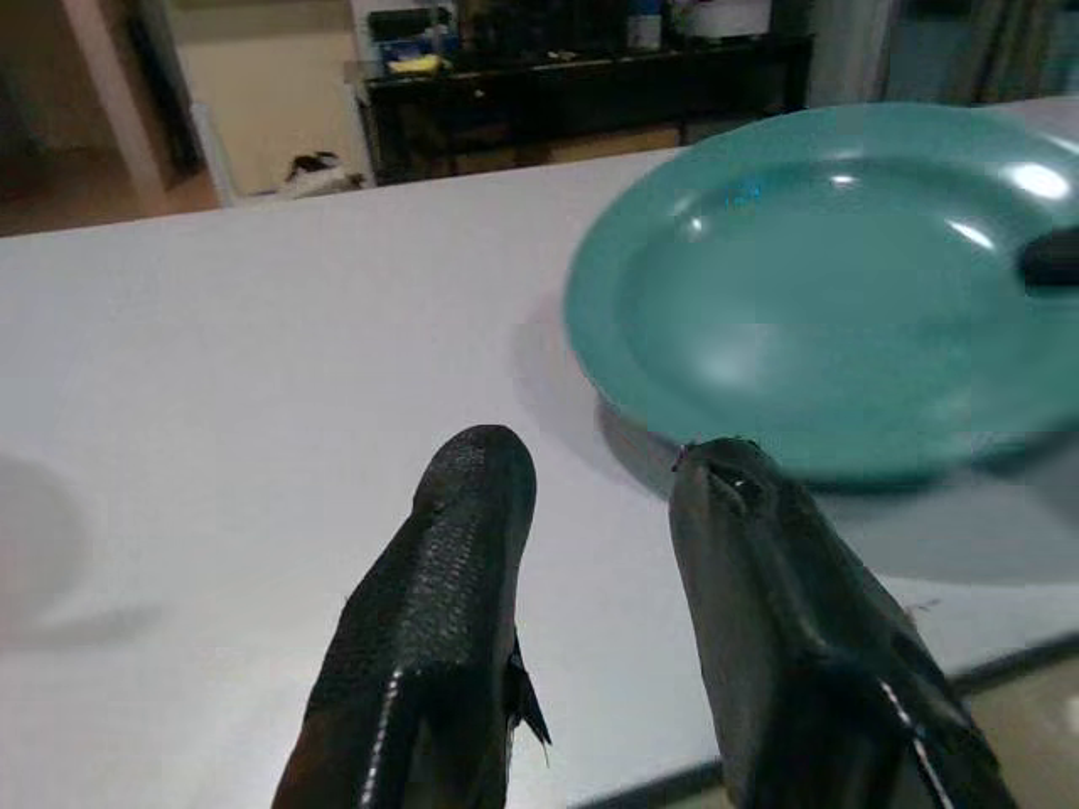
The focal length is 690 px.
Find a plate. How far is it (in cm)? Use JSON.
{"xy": [803, 290], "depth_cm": 30.2}
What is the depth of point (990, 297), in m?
0.27
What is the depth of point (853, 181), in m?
0.33
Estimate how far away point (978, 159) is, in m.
0.30
